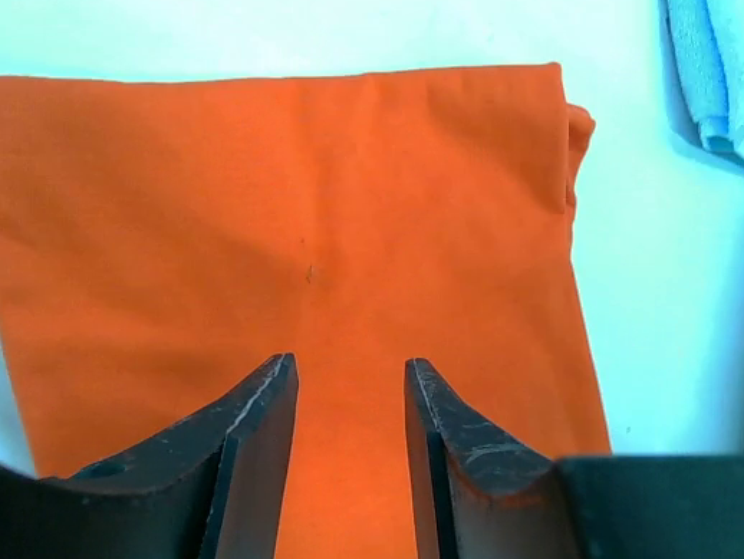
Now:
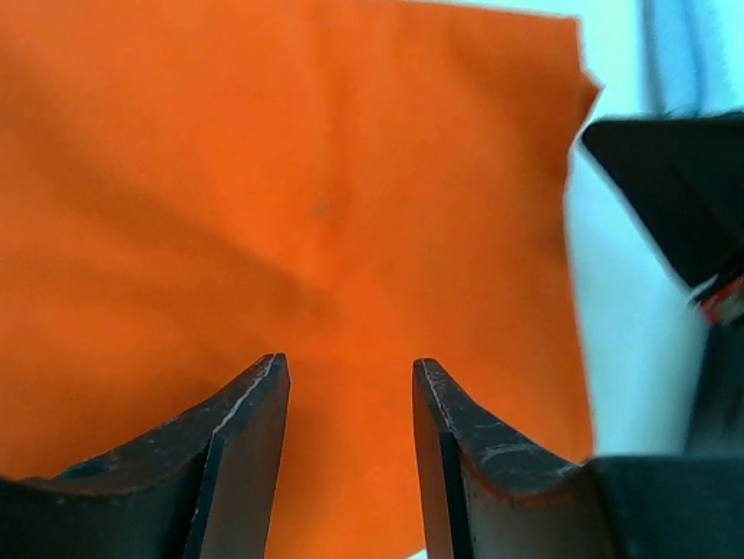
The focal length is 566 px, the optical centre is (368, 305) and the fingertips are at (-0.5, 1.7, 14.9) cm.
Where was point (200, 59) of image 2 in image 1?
[196, 162]
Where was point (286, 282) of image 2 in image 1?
[284, 339]
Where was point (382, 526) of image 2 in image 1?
[384, 546]
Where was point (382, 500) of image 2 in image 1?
[383, 524]
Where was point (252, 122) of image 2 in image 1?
[244, 207]
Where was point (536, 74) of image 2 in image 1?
[522, 119]
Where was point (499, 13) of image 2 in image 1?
[478, 70]
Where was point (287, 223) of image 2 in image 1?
[282, 288]
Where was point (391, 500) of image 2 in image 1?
[391, 523]
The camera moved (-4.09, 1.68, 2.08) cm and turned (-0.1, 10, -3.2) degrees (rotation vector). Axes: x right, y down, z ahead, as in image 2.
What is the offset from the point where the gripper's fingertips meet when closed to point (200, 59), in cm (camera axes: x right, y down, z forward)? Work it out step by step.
In image 1: (196, 162)
Lens distortion: small
With the camera's turn undone = (196, 162) rotated by (0.1, -10, 3.2) degrees = (90, 138)
Disparity in x = 90 − 200 = -110 px
Pixels from centre = 90 − 368 = -278 px
Depth = (focal length × move right − pixels from centre × move ahead) / disparity = (566 × (-4.09) − (-278) × 2.08) / (-110) = (-2314.94 − (-578.24)) / (-110) = -1736.7 / (-110) = 15.8 cm
Right of the camera = (x − centre x) × depth / focal length = (200 − 368) × 15.8 / 566 = -4.7 cm
Down from the camera = (y − centre y) × depth / focal length = (59 − 305) × 15.8 / 566 = -6.9 cm
From the fingertips = (right, down, depth) − fingertips = (-4.7, -6.9, 15.8) − (-0.5, 1.7, 14.9) = (-4.2, -8.6, 0.9) cm
Would the fingertips close on that exact spot? no
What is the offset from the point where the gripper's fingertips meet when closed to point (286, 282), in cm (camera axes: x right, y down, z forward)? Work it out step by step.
In image 1: (284, 339)
Lens distortion: small
With the camera's turn undone = (284, 339) rotated by (0.1, -10, 3.2) degrees = (177, 332)
Disparity in x = 177 − 286 = -109 px
Pixels from centre = 177 − 368 = -191 px
Depth = (focal length × move right − pixels from centre × move ahead) / disparity = (566 × (-4.09) − (-191) × 2.08) / (-109) = (-2314.94 − (-397.28)) / (-109) = -1917.66 / (-109) = 17.6 cm
Right of the camera = (x − centre x) × depth / focal length = (286 − 368) × 17.6 / 566 = -2.5 cm
Down from the camera = (y − centre y) × depth / focal length = (282 − 305) × 17.6 / 566 = -0.7 cm
From the fingertips = (right, down, depth) − fingertips = (-2.5, -0.7, 17.6) − (-0.5, 1.7, 14.9) = (-2.0, -2.4, 2.7) cm
Would the fingertips close on that exact spot? no
